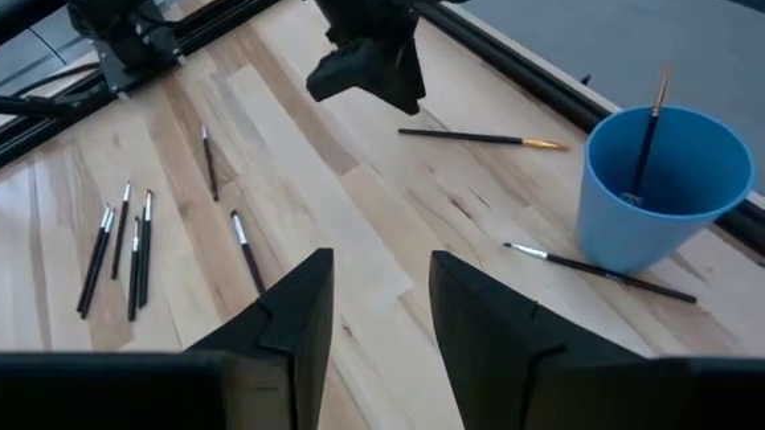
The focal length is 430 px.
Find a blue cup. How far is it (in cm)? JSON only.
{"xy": [662, 199], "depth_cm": 32.2}
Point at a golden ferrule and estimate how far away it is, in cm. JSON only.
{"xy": [532, 143], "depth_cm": 43.0}
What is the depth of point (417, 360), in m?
0.352
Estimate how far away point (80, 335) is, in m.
0.453
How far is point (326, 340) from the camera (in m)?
0.090
